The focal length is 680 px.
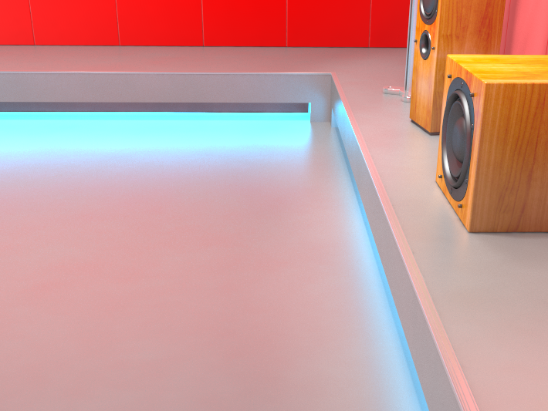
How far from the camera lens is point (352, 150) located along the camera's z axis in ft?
8.10

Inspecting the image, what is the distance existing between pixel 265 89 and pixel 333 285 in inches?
68.6

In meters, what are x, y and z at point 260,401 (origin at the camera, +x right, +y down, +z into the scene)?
(-0.03, 0.41, 1.43)

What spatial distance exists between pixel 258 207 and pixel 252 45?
1.97 meters

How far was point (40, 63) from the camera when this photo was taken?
11.8 feet

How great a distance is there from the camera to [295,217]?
7.65 ft

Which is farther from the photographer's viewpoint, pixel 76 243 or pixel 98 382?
pixel 76 243

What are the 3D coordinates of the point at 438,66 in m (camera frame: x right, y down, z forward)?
(0.55, -0.47, 2.27)

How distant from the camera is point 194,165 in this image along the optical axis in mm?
2848

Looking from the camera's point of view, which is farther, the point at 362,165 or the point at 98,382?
the point at 362,165

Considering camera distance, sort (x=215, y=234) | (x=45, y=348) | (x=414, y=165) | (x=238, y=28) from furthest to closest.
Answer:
1. (x=238, y=28)
2. (x=215, y=234)
3. (x=414, y=165)
4. (x=45, y=348)

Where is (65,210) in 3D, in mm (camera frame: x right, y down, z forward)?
(-719, 18, 2394)

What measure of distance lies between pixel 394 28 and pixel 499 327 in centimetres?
316

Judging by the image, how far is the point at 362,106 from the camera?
2.76 m

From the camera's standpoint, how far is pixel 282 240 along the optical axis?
216 centimetres

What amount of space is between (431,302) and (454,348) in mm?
151

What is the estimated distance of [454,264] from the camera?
1452 mm

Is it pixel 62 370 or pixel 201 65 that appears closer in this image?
pixel 62 370

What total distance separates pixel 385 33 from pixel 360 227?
2191 millimetres

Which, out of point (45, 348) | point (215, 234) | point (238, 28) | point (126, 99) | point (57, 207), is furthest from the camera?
point (238, 28)

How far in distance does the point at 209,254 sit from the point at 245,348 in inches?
20.1

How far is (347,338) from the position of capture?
1.64 meters

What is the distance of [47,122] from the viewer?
3460mm
